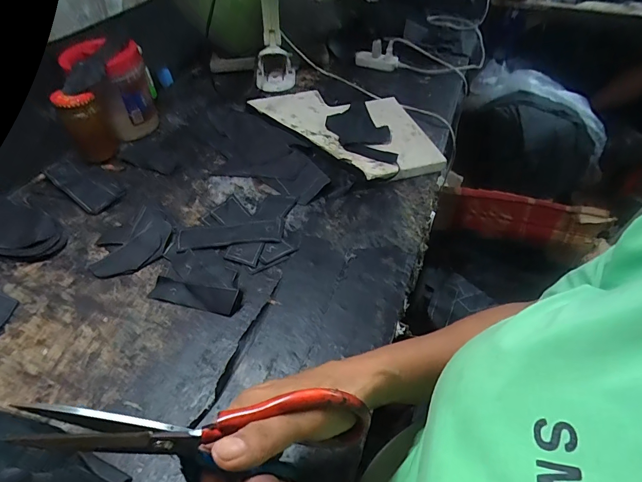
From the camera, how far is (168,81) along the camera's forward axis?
2.725ft

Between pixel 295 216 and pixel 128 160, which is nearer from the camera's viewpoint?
pixel 295 216

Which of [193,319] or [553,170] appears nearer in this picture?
[193,319]

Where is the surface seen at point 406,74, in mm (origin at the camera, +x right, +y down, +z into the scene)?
(189, -368, 830)

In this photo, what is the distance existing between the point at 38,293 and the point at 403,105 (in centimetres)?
67.4

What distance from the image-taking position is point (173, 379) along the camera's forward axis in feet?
1.25

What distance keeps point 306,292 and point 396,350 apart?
17.7 centimetres

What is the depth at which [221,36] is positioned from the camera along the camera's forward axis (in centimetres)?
78.5

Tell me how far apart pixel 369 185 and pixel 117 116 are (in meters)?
0.44

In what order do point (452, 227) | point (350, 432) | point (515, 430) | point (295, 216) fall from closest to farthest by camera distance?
point (515, 430)
point (350, 432)
point (295, 216)
point (452, 227)

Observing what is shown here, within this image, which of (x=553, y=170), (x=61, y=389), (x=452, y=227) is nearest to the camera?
(x=61, y=389)

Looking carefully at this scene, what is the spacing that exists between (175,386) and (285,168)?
359 millimetres

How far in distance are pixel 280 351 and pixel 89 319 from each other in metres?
0.23

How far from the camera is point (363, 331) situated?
1.371ft

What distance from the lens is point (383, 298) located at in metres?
0.45

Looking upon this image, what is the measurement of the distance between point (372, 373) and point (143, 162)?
0.55 meters

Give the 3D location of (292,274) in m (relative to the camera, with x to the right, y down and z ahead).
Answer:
(-0.035, 0.042, 0.467)

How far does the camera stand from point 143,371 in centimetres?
38.7

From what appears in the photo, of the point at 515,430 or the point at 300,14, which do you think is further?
the point at 300,14

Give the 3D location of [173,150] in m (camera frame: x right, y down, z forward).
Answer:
(-0.255, -0.156, 0.651)

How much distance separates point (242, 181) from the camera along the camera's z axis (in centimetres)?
60.4

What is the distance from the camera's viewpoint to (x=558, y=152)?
1179mm

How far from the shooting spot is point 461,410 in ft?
0.64
